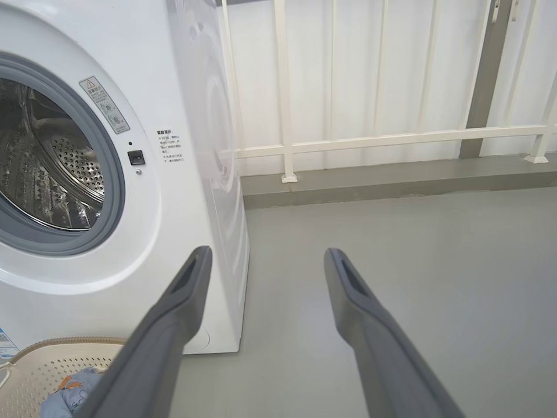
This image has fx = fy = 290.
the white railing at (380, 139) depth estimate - 122 cm
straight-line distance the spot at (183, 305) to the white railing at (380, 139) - 127 cm
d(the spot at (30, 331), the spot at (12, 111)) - 47 cm
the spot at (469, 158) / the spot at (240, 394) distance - 139 cm
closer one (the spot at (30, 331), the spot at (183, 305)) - the spot at (183, 305)
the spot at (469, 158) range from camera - 136 cm
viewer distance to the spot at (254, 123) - 119 cm
